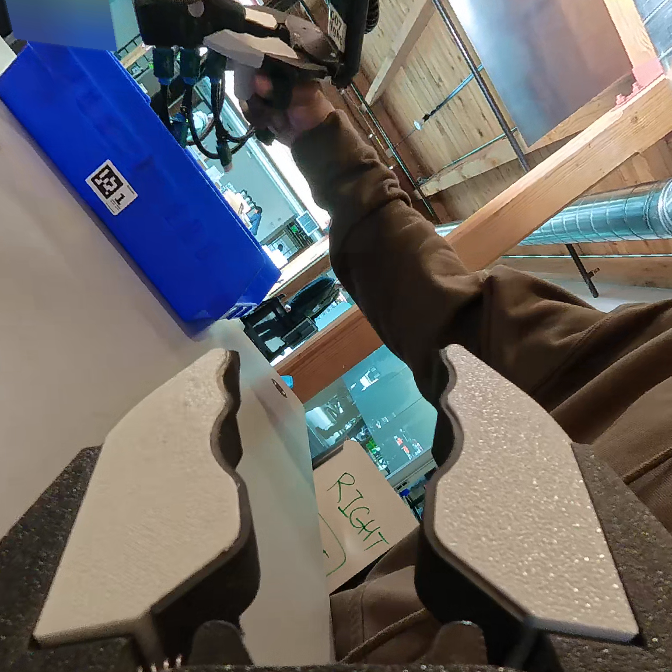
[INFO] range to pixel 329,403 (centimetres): 468.4
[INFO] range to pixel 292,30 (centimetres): 53.0
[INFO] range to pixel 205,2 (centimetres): 45.3
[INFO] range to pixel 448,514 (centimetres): 7.3
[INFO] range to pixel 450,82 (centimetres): 462.2
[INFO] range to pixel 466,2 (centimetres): 201.9
